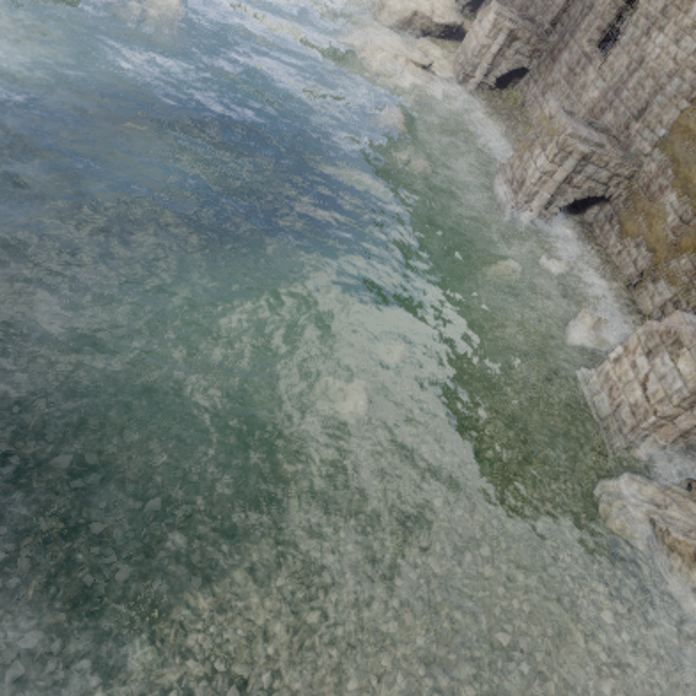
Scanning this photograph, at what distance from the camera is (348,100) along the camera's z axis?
21.8 metres

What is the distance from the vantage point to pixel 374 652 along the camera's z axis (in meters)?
9.15

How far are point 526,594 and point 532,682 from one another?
135cm

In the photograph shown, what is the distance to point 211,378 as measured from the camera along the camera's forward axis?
11.5 meters

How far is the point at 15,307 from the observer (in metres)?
10.9

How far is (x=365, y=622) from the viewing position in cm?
939

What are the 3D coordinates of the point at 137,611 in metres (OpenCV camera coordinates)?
(-2.74, 3.42, 8.48)

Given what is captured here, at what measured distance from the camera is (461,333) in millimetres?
14809

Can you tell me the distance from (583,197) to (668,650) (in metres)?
13.6

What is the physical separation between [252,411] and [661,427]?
907 centimetres

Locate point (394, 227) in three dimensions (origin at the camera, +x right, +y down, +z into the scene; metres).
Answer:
(1.47, -3.81, 17.25)

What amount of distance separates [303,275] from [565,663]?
32.0 ft

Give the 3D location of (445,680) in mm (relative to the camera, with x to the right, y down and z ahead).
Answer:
(1523, 4895, 9136)

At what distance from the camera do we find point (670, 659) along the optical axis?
10272 mm

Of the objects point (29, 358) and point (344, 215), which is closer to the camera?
point (29, 358)

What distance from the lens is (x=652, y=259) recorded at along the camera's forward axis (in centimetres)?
1659

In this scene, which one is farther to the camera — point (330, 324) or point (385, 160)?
point (385, 160)

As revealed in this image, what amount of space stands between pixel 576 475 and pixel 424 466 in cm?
361

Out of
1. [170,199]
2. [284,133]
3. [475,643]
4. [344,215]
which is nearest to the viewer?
[475,643]

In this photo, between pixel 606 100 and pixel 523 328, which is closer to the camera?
pixel 523 328

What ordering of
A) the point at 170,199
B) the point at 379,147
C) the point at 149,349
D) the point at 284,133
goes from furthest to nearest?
the point at 379,147 → the point at 284,133 → the point at 170,199 → the point at 149,349

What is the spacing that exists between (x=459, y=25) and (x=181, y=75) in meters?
15.9

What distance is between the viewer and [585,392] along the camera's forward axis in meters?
14.3
